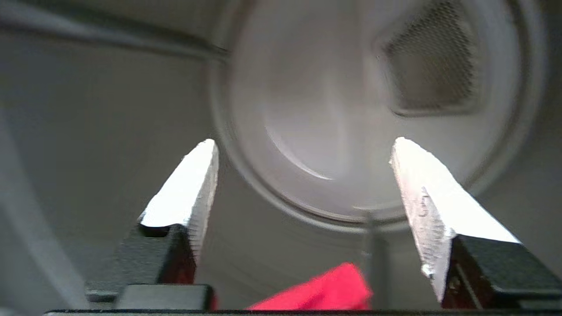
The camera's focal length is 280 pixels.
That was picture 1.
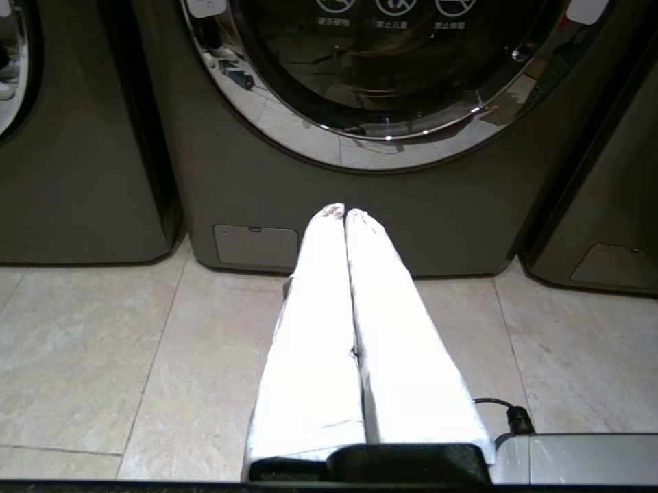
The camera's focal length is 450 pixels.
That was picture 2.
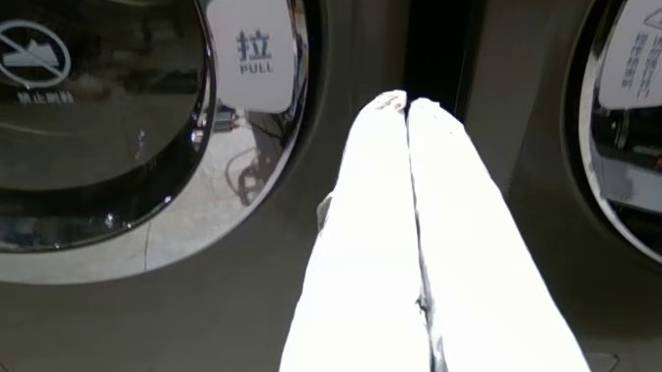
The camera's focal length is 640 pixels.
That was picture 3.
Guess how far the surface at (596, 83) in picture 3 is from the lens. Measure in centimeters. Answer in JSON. {"result_cm": 45.3}
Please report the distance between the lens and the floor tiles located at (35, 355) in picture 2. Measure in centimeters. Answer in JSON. {"result_cm": 79.1}
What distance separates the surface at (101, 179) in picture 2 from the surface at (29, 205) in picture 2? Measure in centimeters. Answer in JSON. {"result_cm": 15.7}
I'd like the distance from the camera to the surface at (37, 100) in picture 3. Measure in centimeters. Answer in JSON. {"result_cm": 47.5}
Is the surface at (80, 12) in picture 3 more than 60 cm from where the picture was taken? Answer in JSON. {"result": false}
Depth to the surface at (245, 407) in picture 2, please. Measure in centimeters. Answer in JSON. {"result_cm": 76.6}
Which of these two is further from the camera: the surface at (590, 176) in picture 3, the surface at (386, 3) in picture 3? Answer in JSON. {"result": "surface at (590, 176) in picture 3"}
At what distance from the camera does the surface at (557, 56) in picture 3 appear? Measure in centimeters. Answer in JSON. {"result_cm": 44.2}
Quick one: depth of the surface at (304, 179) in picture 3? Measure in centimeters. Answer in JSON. {"result_cm": 55.7}
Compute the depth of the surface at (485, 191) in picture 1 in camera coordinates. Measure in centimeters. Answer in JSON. {"result_cm": 56.0}
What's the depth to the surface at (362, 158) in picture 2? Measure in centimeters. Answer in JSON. {"result_cm": 71.0}
